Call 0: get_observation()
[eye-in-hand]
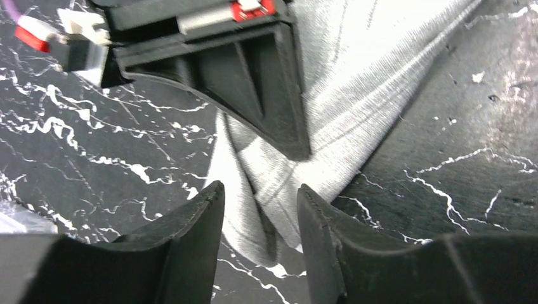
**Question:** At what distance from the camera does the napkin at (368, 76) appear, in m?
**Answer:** 0.144 m

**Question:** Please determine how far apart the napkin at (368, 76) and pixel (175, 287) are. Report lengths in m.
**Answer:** 0.131 m

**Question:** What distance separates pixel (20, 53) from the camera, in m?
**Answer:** 0.371 m

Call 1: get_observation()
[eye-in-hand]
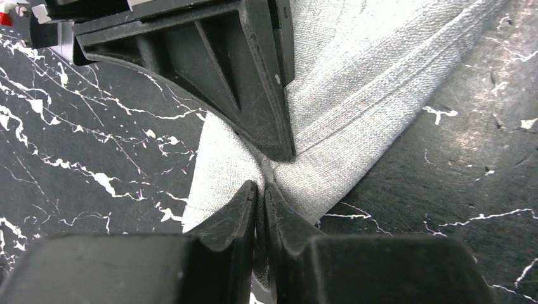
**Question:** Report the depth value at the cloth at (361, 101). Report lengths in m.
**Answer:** 0.131 m

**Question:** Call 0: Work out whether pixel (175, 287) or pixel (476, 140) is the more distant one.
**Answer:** pixel (476, 140)

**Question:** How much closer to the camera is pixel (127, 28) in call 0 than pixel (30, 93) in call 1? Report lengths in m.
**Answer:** 0.122 m

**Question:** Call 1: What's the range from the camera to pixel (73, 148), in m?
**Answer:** 0.243 m

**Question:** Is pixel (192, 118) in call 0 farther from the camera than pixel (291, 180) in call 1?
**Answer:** yes

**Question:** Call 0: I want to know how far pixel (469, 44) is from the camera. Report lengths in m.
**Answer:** 0.145 m

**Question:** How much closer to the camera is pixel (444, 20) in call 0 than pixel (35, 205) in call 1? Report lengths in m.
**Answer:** 0.150 m

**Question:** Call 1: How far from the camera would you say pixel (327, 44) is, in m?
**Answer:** 0.137 m

